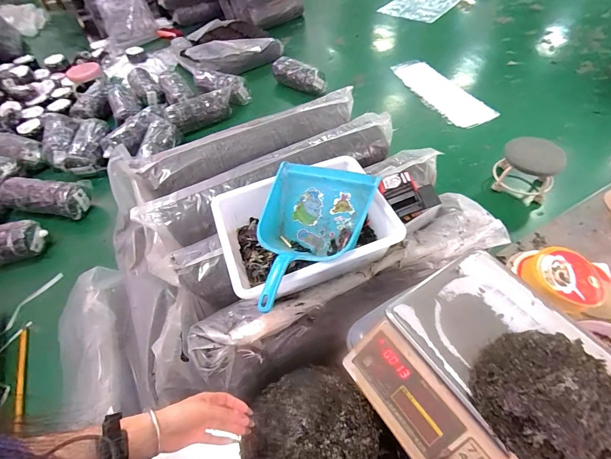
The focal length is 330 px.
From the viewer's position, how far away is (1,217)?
80.30 inches

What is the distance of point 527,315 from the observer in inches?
20.57

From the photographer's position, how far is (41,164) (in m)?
2.197

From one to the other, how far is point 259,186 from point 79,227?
6.248 ft

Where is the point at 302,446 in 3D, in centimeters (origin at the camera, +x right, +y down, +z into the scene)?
(-0.6, 35.6, 54.3)

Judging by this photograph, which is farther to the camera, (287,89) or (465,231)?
(287,89)

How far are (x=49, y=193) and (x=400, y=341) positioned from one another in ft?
6.998

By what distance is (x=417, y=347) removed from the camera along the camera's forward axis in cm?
51.9

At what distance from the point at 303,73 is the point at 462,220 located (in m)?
2.021

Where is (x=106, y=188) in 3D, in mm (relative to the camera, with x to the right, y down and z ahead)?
(-1249, -258, 2080)

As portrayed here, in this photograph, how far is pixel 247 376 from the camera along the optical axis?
655mm

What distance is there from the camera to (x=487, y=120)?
2.210 meters

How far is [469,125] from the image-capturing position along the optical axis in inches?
87.07

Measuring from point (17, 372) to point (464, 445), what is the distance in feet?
6.516

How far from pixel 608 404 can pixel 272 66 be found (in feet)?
8.678

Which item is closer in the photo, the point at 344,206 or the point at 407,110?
the point at 344,206

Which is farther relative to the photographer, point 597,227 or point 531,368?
point 597,227

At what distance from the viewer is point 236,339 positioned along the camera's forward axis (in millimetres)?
651

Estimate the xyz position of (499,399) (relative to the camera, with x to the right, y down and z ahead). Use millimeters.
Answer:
(257, 226, 439)

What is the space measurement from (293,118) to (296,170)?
393 mm

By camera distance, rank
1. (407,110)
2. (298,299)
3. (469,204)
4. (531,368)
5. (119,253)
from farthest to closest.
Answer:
(407,110) → (119,253) → (469,204) → (298,299) → (531,368)

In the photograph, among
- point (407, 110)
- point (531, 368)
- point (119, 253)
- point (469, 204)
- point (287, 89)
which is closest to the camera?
point (531, 368)

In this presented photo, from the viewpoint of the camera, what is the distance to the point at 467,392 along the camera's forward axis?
464mm
